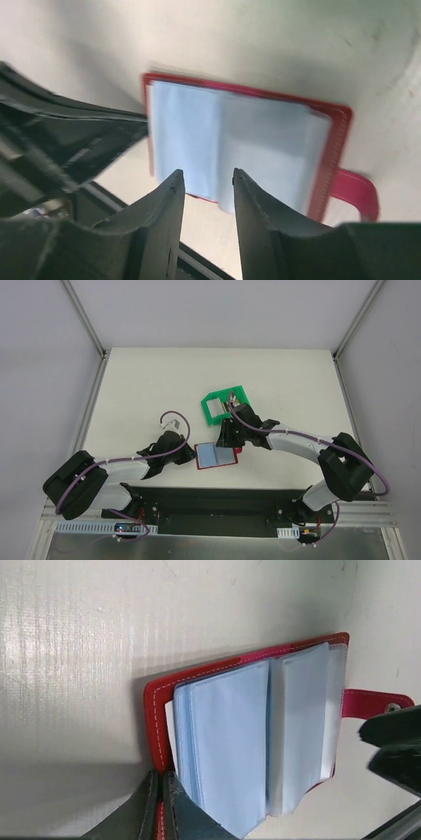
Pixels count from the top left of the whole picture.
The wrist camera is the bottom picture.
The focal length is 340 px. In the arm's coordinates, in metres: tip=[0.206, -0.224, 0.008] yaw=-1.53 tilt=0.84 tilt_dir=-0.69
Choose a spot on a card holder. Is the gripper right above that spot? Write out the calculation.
Card holder: at (226, 733)
Where the gripper would land: (156, 769)
Offset right in the picture ≈ 0.036 m
Offset up in the picture ≈ 0.012 m
Picture right, in the arm's axes = (cos(yaw), sin(yaw)) = (cos(-1.53), sin(-1.53)) = (0.041, -0.999)
Picture up, in the arm's axes = (-sin(yaw), cos(yaw)) = (0.999, 0.041)
Move = offset right × picture right + offset up × picture up = 0.036 × (0.041, -0.999) + 0.012 × (0.999, 0.041) = (0.013, -0.035) m
Target = tip + move = (0.206, -0.224) + (0.013, -0.035) = (0.219, -0.259) m
Length of the move = √(0.013² + (-0.035)²) = 0.037 m
Lined up (within 0.02 m)? 0.037 ≥ 0.02, so no
